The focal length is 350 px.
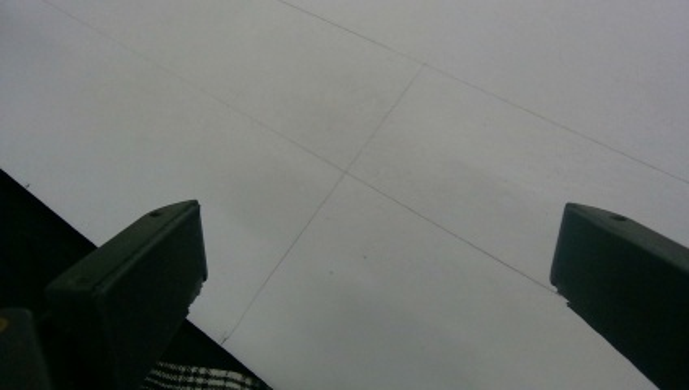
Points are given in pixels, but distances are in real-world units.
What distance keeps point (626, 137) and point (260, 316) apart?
8.98 inches

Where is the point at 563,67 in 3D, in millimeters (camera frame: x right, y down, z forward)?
(140, -81, 225)

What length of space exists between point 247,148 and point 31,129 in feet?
0.472

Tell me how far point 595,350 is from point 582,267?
0.116 meters

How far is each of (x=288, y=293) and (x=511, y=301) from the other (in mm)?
111

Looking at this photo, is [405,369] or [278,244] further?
[278,244]

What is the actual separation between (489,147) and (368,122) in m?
0.073

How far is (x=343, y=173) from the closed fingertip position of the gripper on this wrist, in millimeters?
94

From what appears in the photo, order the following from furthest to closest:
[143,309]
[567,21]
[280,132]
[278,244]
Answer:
1. [567,21]
2. [280,132]
3. [278,244]
4. [143,309]

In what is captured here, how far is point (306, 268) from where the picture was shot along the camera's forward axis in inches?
7.24

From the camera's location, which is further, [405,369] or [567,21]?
[567,21]

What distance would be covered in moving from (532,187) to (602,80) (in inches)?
3.63

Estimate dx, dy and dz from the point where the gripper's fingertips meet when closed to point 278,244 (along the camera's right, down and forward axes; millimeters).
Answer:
(-44, 20, 77)

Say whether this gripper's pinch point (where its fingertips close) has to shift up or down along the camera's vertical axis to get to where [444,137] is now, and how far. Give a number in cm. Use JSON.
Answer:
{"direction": "up", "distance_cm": 4.0}

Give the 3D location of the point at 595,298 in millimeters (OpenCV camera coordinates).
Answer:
(57, 24, 79)

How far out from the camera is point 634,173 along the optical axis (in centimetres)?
19.5

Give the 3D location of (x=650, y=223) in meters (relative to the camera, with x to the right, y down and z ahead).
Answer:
(0.161, 0.015, 0.184)

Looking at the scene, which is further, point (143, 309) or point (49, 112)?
point (49, 112)

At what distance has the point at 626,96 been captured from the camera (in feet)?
0.703

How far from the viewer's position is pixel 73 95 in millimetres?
234

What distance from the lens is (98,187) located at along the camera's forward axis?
207 mm

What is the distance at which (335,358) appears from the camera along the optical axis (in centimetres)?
16.8

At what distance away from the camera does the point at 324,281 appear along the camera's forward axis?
18.1 centimetres

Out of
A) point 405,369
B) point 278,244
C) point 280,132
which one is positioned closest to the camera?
point 405,369

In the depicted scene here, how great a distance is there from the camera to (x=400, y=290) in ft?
0.584

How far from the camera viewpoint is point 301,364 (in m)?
0.167

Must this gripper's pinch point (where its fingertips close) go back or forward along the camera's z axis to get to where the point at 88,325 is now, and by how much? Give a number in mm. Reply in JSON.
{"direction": "back", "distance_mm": 58}
